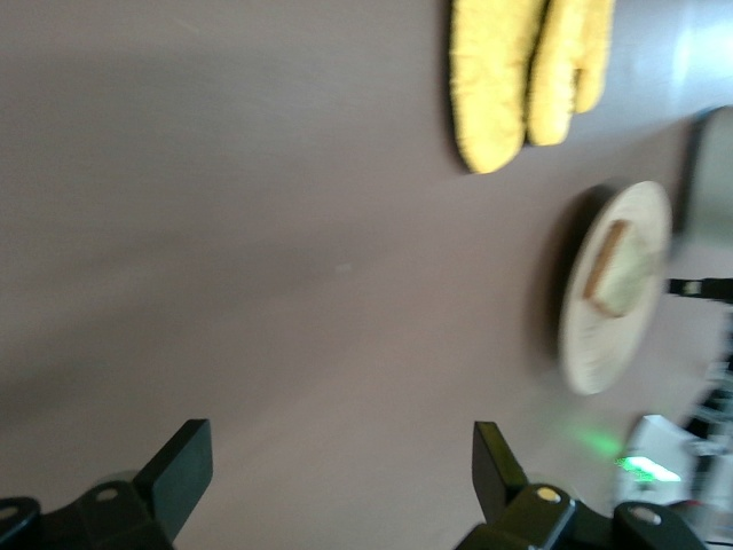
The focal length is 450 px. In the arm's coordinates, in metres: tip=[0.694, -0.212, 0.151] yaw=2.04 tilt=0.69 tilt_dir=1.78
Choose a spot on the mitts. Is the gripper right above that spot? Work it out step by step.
Mitts: at (527, 75)
Where the gripper would land: (208, 337)
Offset right in the image ≈ 0.302 m
Offset up in the image ≈ 0.178 m
Image right, in the arm's axes = (cos(yaw), sin(yaw)) = (cos(2.04), sin(2.04)) = (-0.452, 0.892)
Image up, in the arm's axes = (-sin(yaw), cos(yaw)) = (-0.892, -0.452)
Move = offset right × image right + offset up × image up = 0.302 × (-0.452, 0.892) + 0.178 × (-0.892, -0.452) = (-0.295, 0.189) m
New position = tip + move = (0.694, -0.212) + (-0.295, 0.189) = (0.399, -0.023) m
Length of the move = √((-0.295)² + 0.189²) = 0.350 m
Lined up (within 0.02 m)? 0.350 ≥ 0.02, so no
